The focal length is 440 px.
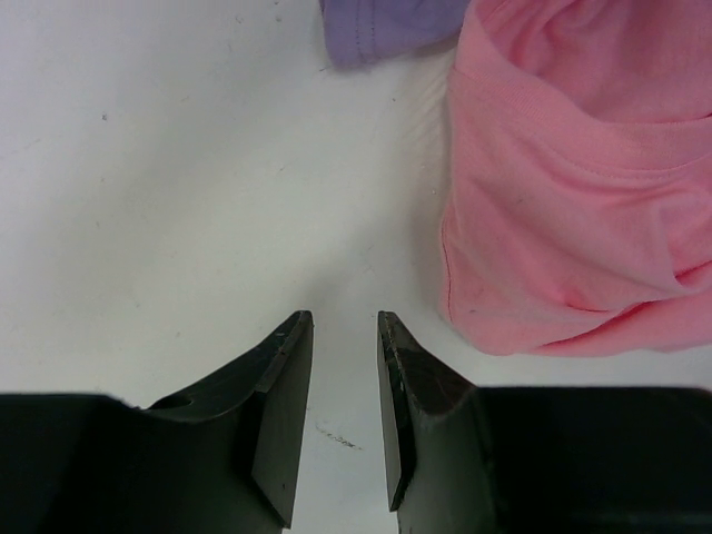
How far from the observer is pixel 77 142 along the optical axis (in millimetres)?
219

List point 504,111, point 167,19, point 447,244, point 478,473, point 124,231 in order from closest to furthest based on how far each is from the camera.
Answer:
point 478,473 → point 504,111 → point 447,244 → point 167,19 → point 124,231

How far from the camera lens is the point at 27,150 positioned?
22.6 centimetres

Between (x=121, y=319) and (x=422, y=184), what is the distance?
0.178 m

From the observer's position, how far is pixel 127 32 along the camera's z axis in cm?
20.2

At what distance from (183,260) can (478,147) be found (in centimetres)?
15.6

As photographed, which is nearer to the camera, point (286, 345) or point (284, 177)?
point (286, 345)

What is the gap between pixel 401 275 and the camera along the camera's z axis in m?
0.201

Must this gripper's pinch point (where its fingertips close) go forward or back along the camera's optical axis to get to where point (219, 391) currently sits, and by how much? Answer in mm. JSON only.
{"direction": "back", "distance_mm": 69}

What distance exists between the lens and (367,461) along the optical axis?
0.227 metres

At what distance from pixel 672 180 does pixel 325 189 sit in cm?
13.3

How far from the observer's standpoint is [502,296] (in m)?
0.161

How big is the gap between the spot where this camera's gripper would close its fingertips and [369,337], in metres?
0.064

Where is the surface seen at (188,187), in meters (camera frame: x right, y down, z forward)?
(-0.084, -0.042, 0.213)

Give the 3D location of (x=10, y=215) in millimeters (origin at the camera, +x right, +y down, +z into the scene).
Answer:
(-192, -32, 237)

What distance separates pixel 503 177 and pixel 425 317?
3.21 inches

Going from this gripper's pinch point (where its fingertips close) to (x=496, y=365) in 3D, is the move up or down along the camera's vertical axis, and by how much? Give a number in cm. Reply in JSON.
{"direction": "down", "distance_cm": 2.7}

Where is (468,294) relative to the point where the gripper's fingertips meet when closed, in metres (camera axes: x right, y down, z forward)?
(0.048, -0.008, 0.019)

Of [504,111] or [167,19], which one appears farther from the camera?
[167,19]

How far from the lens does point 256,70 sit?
0.637ft

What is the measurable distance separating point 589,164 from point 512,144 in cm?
2.7

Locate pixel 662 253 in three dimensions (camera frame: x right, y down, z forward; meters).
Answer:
(0.098, -0.006, 0.139)

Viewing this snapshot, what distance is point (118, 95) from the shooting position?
0.209 metres

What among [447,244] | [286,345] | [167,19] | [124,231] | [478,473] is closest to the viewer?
[478,473]

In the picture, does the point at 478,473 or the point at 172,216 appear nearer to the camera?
the point at 478,473

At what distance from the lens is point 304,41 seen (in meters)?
0.187

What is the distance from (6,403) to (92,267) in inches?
9.12
